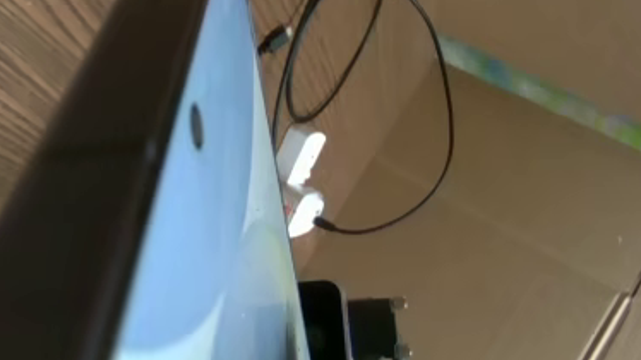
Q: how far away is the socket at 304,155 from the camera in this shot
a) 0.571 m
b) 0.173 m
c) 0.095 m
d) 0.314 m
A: a
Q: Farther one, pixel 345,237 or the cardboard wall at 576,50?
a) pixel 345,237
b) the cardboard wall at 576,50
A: a
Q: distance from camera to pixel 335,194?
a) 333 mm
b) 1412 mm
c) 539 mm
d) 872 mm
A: d
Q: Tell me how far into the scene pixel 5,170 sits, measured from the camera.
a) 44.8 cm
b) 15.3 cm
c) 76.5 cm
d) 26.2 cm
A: d
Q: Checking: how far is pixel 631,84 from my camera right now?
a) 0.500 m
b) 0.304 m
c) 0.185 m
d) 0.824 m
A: d
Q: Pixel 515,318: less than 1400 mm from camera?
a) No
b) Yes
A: b
